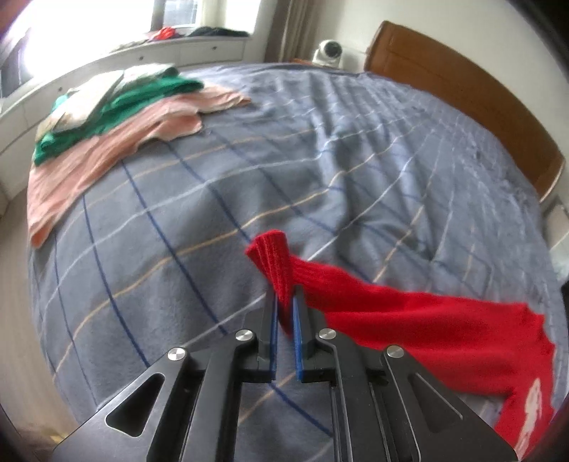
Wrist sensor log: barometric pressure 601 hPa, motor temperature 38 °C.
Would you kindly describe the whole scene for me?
A robot gripper with dark jaws reaches over a bed covered in grey-blue checked bedding, with a red garment stretched out towards the right. Pink, green and pale cloths lie together at the upper left. A pale ledge and a wooden headboard can be seen in the background.
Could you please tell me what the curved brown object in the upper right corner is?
It looks like the wooden headboard of a bed.
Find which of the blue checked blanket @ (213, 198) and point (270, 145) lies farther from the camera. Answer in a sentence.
Depth comparison of the blue checked blanket @ (213, 198) and point (270, 145): the farther is point (270, 145).
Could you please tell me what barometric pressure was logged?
The logged barometric pressure was 601 hPa.
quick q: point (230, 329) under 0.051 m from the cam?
No
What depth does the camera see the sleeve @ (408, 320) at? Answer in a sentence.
The camera is separated from the sleeve @ (408, 320) by 0.116 m.
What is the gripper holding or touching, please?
The end of some red fabric
